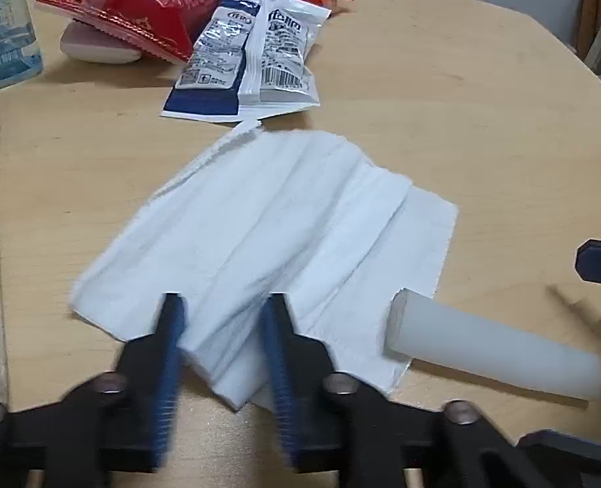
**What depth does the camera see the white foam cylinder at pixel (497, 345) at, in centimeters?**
13 cm, roughly.

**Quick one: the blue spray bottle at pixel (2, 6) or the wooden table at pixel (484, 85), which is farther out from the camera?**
The wooden table is the farther one.

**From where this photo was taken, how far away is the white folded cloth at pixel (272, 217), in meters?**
0.15 m from the camera.

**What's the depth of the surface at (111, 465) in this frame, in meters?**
Approximately 0.06 m.

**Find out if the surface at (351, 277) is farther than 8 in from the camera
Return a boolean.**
False

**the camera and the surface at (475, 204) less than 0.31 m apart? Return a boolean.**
True

